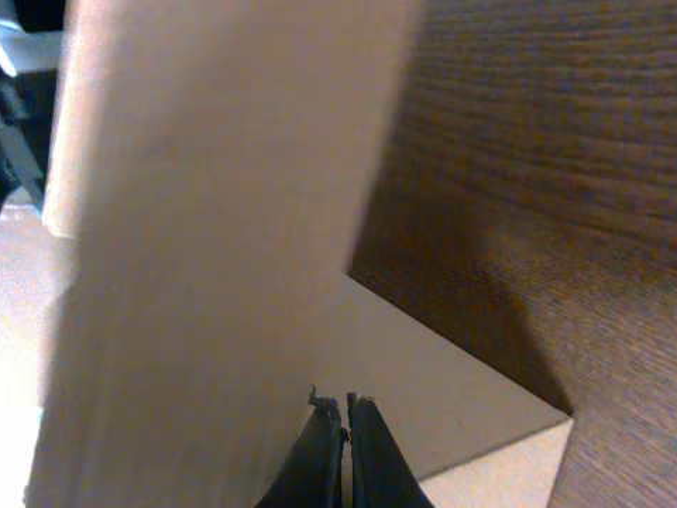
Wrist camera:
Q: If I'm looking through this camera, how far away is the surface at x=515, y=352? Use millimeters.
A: About 152 millimeters.
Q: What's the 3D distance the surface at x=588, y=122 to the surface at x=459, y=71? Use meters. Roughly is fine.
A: About 0.06 meters.
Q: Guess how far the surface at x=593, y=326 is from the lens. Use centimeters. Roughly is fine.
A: About 13 centimeters.
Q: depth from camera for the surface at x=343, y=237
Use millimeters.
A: About 233 millimeters.
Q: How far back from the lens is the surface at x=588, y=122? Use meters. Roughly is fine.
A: About 0.13 meters.
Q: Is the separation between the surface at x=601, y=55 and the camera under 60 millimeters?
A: No.
